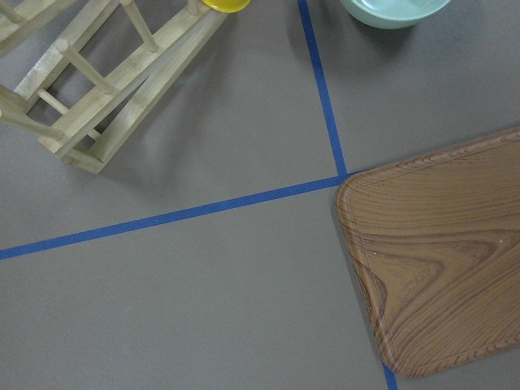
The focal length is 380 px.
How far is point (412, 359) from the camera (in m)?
0.384
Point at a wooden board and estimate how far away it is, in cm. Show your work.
Pixel: (431, 221)
Edge pixels: (424, 156), (483, 356)
Size in the image = √((483 - 424)² + (356 - 156)²) = 209 px
Real size ≈ 21.3 cm
Distance from the camera = focal length · real size / size in the image = 380 · 21.3 / 209 = 38.7 cm
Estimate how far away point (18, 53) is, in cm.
41.6
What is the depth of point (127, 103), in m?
0.394
